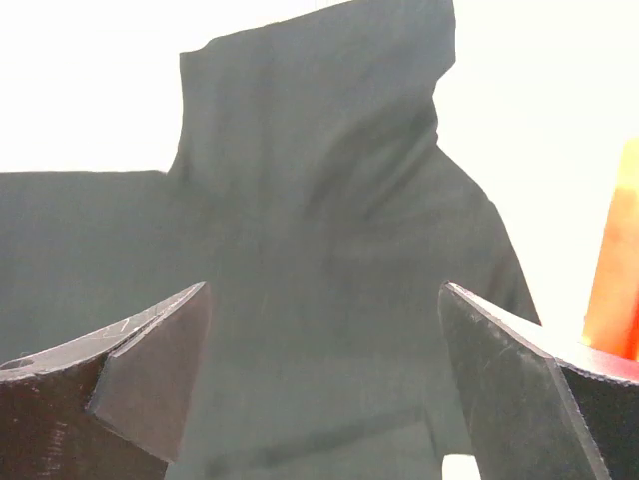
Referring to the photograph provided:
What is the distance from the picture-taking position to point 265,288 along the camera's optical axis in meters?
0.27

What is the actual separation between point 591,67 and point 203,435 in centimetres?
36.0

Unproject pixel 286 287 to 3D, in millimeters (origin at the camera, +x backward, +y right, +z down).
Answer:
(-268, -28, 28)

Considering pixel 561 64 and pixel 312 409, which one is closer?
pixel 561 64

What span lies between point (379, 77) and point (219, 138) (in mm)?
109

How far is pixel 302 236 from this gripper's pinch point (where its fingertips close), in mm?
116

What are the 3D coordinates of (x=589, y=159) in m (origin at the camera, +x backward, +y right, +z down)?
(-0.246, 0.166, -0.055)

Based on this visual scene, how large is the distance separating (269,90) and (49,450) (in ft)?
0.74

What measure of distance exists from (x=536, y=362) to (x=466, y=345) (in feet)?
0.13

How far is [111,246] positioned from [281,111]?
0.15 m

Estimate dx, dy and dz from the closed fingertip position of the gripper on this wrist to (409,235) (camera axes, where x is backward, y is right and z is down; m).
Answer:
(-0.109, 0.056, -0.025)

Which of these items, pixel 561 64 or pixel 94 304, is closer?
pixel 561 64

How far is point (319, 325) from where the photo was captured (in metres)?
0.27

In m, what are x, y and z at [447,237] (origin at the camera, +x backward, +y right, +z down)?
(-0.258, 0.079, -0.006)

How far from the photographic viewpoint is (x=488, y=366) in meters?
0.10

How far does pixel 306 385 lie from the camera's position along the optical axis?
0.28m

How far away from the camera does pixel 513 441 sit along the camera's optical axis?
0.299ft

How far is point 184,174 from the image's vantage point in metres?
0.26

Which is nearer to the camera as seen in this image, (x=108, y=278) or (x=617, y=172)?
(x=617, y=172)

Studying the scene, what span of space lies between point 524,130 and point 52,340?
0.35 metres

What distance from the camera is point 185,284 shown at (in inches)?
10.67

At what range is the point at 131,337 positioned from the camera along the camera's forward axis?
92 millimetres

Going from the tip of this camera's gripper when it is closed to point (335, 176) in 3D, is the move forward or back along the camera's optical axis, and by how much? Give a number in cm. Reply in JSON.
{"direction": "forward", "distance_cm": 10.5}

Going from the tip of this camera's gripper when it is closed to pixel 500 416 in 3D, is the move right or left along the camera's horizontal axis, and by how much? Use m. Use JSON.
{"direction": "right", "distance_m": 0.045}

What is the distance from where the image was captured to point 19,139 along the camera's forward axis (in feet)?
0.85
